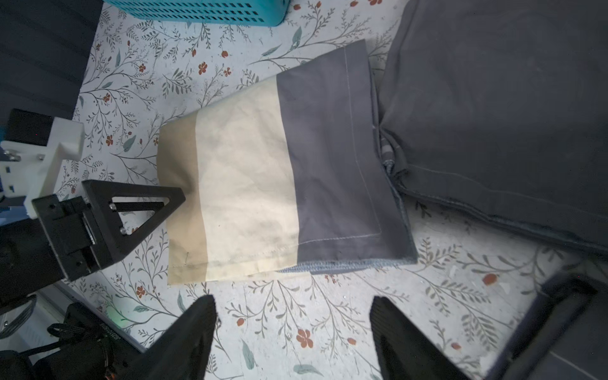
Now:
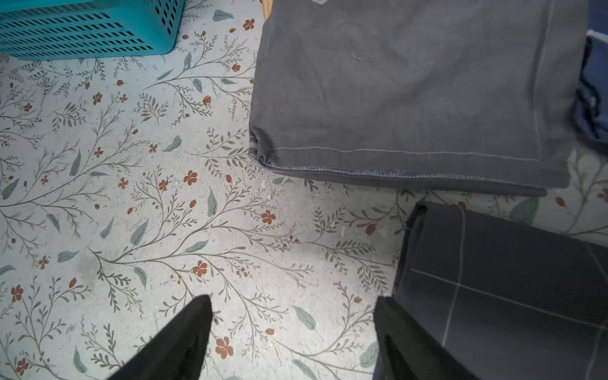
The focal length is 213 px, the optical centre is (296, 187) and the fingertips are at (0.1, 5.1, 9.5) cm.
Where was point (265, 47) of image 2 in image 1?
[407, 37]
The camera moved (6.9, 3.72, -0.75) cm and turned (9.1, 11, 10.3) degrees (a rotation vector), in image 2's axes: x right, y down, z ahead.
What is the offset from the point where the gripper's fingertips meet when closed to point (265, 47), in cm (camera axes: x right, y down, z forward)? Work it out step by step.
Match in image 1: (407, 37)
Lens distortion: small
Corrected for the turn = (407, 37) rotated by (-9.1, -11, -10.3) degrees = (331, 79)
Shift in x = 331 - 265 = 66 px
Pixels from centre = 331 - 296 = 35 px
Depth = (focal length * move right - pixels from centre * move ahead) / shift = (213 * 6.9 - 35 * (-0.75)) / 66 = (1469.7 - (-26.25)) / 66 = 1495.95 / 66 = 22.7 cm
Right of the camera: about -3.2 cm
Down from the camera: about -13.8 cm
Offset = (right, down, depth) - fingertips = (-3.2, -13.8, 22.7) - (0.1, 5.1, 9.5) = (-3.3, -18.9, 13.2) cm
Between the fingers? no
